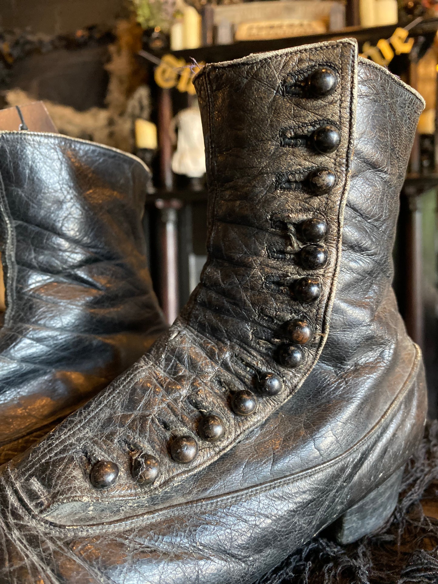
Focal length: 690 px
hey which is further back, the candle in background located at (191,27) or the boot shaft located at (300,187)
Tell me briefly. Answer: The candle in background is the more distant one.
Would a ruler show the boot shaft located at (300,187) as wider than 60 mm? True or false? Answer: True.
